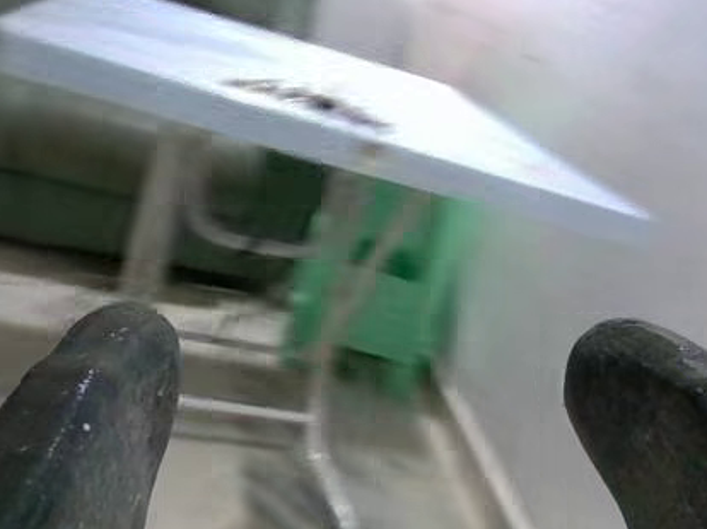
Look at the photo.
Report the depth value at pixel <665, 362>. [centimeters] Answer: 8.4 cm
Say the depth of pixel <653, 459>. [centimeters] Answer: 8.2 cm
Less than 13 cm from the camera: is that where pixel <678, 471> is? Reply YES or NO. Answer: YES
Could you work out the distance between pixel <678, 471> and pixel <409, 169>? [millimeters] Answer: 727 mm
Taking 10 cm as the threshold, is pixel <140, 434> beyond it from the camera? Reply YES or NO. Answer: NO
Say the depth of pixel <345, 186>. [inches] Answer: 48.0 in
